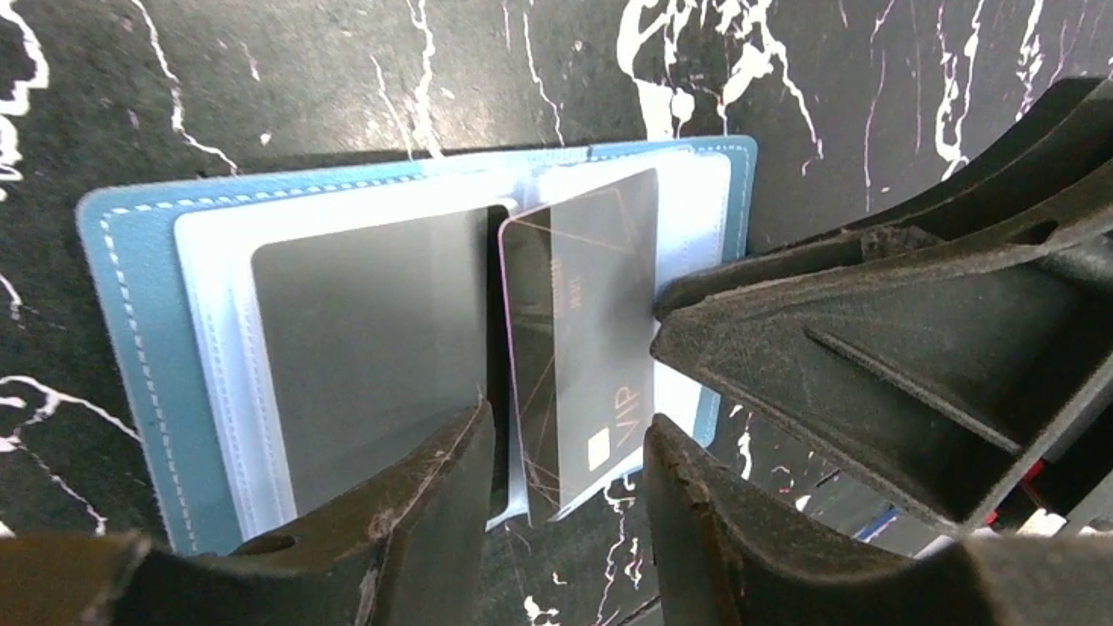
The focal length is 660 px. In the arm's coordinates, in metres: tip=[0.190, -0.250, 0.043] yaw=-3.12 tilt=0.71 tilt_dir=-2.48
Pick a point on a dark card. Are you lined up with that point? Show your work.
Dark card: pixel (578, 246)
Where the gripper would land if lowered straight down: (529, 389)
Gap right in the image ≈ 0.014 m
Gap up in the image ≈ 0.034 m
Image right, in the arm's axes = (cos(yaw), sin(yaw)) = (cos(-3.12), sin(-3.12)) = (-1.000, -0.022)
Image up, in the arm's axes = (-sin(yaw), cos(yaw)) = (0.022, -1.000)
Move = gap right × image right + gap up × image up = 0.014 × (-1.000, -0.022) + 0.034 × (0.022, -1.000) = (-0.013, -0.034) m
Target = tip + move = (0.190, -0.250) + (-0.013, -0.034) = (0.177, -0.284) m
Distance to move = √((-0.013)² + (-0.034)²) = 0.036 m
Lined up (within 0.02 m)? 0.036 ≥ 0.02, so no
